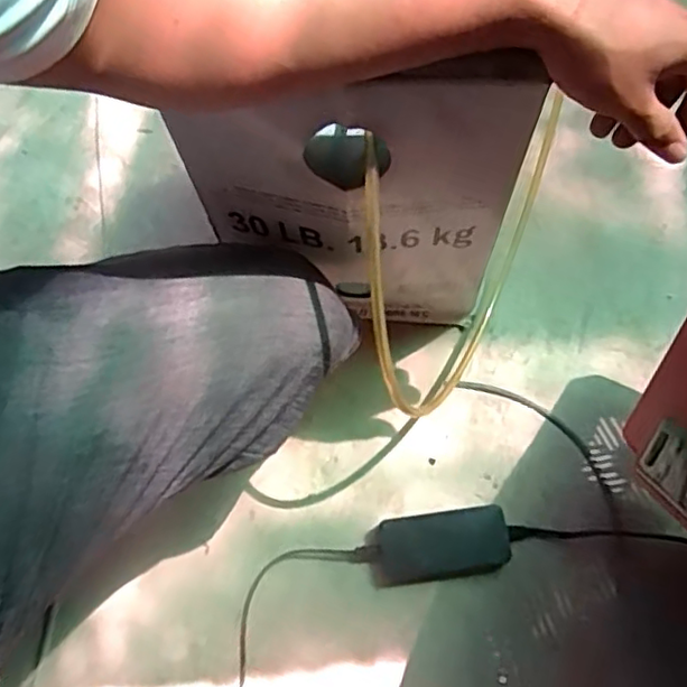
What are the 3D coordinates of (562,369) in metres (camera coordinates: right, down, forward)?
(0.233, 0.024, 0.749)

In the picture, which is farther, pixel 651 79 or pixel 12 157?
pixel 12 157

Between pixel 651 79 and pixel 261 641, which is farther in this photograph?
pixel 261 641

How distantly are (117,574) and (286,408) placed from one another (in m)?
0.315

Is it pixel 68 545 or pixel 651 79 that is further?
pixel 68 545

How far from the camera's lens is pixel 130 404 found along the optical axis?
0.460 meters

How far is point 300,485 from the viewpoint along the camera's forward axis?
73.3 cm

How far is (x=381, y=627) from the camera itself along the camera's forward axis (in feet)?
2.296

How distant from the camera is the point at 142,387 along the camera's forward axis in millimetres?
463

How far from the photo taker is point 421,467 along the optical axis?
2.397 ft

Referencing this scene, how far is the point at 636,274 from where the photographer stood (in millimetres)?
764

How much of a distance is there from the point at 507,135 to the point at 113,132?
1.943ft

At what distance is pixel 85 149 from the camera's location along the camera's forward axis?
2.725ft

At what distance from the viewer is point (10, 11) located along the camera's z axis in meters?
0.263

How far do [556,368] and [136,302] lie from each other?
46.5 cm

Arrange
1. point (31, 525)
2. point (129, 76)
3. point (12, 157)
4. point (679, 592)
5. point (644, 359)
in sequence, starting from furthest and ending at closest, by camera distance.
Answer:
point (12, 157)
point (644, 359)
point (679, 592)
point (31, 525)
point (129, 76)

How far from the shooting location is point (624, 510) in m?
0.710

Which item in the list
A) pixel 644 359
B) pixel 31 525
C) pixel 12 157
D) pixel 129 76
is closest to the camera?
pixel 129 76

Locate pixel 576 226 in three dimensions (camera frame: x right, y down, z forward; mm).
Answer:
(271, -137, 790)

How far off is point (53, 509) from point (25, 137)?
58.2 centimetres

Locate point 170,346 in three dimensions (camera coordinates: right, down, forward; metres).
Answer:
(-0.116, 0.000, 0.467)

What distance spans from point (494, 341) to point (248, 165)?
395 mm

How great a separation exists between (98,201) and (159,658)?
1.619 feet
